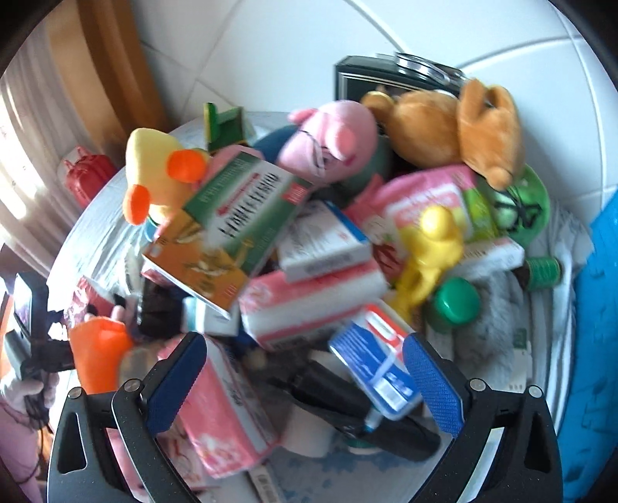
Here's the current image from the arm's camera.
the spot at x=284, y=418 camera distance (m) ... 0.199
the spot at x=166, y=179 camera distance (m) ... 0.231
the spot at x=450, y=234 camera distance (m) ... 0.188
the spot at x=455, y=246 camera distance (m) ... 0.189
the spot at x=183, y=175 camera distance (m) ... 0.233
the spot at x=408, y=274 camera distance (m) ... 0.215
